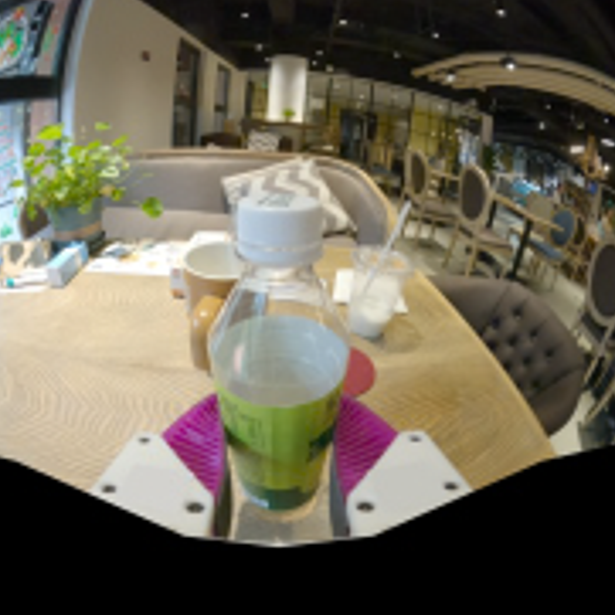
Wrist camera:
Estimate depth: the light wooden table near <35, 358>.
25.6 cm

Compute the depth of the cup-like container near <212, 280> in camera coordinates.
24.6 cm

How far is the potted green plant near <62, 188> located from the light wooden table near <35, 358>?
34.4 cm

